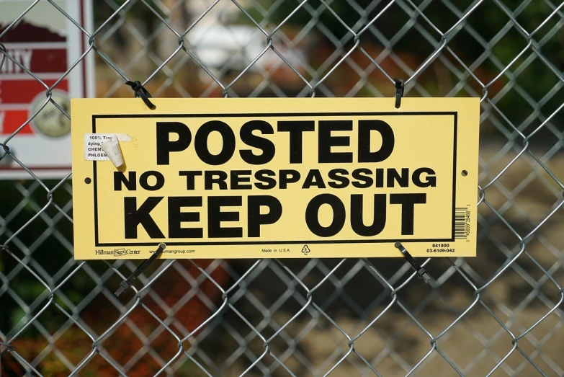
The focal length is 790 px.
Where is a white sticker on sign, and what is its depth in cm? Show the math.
Location: (96, 147)
Edge pixels: (84, 152), (126, 133)
Size in the image = √((126 − 84)² + (152 − 133)²) = 46 px
Physical size ≈ 4.2 cm
Distance = focal length × physical size / size in the image = 790 × 4.2 / 46 = 72.1 cm
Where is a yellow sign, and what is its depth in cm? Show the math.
Location: (276, 179)
Edge pixels: (74, 182), (475, 176)
Size in the image = √((475 − 74)² + (182 − 176)²) = 401 px
Physical size ≈ 37.6 cm
Distance = focal length × physical size / size in the image = 790 × 37.6 / 401 = 74.1 cm
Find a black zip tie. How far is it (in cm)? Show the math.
Location: (139, 270)
Edge pixels: (115, 295), (164, 244)
Size in the image = √((164 − 115)² + (295 − 244)²) = 71 px
Physical size ≈ 6.5 cm
Distance = focal length × physical size / size in the image = 790 × 6.5 / 71 = 72.3 cm
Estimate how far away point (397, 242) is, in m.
0.754
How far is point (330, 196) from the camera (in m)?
0.745
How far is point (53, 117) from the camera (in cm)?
96.1
